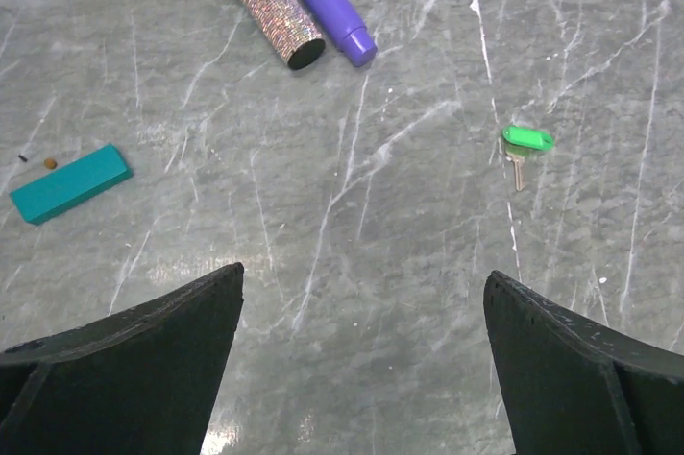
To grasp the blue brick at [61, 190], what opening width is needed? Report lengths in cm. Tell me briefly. 2.8 centimetres wide.
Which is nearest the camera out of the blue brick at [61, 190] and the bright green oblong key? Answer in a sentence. The nearer one is the blue brick.
